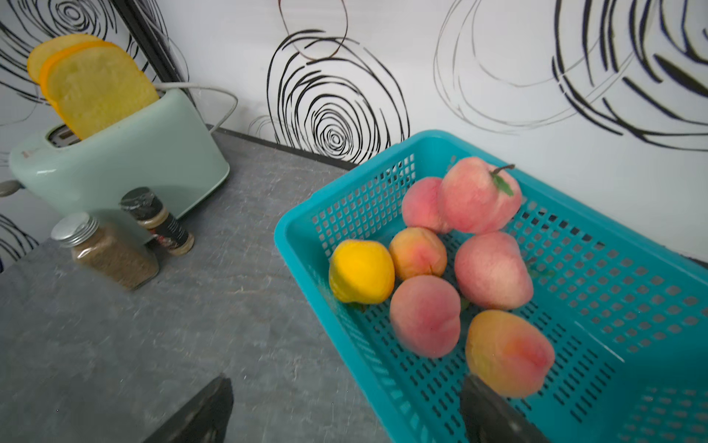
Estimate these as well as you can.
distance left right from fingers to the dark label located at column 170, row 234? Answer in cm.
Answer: left: 26.5 centimeters
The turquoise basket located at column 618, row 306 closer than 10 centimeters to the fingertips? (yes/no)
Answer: no
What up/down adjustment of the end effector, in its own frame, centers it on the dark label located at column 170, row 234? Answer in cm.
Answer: down: 9.4 centimeters
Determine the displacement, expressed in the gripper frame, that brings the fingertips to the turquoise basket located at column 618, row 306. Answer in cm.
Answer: right: 26.3 centimeters; down: 8.9 centimeters; forward: 11.9 centimeters
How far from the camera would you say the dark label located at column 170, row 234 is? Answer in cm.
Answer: about 36.8 centimeters
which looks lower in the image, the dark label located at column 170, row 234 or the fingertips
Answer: the fingertips
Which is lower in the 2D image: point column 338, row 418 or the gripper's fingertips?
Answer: point column 338, row 418
